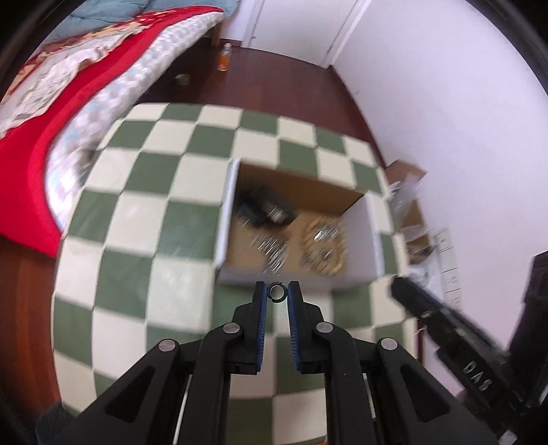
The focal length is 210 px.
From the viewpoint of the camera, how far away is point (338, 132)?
1204 mm

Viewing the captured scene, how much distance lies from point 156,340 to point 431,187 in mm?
1093

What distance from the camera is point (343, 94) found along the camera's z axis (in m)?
1.496

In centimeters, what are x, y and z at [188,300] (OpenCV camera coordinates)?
(-9.8, 7.7, 21.3)

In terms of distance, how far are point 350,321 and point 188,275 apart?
8.64 inches

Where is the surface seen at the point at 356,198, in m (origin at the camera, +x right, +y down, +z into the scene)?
(0.112, -0.047, 0.274)

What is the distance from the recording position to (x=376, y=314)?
10.88 inches

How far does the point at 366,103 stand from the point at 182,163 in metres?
1.515

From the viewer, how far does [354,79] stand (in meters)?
1.343

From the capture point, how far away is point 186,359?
0.064 m

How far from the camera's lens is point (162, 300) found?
20.3 centimetres

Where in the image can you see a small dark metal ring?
[276,292]

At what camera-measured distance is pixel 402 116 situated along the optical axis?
92.0 cm

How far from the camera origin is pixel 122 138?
10.30 inches

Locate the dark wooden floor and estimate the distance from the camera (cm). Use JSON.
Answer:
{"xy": [274, 82], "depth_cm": 126.3}

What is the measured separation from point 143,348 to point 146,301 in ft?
0.186

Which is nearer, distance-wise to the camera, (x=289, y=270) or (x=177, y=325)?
(x=177, y=325)

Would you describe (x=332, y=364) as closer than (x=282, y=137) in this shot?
Yes
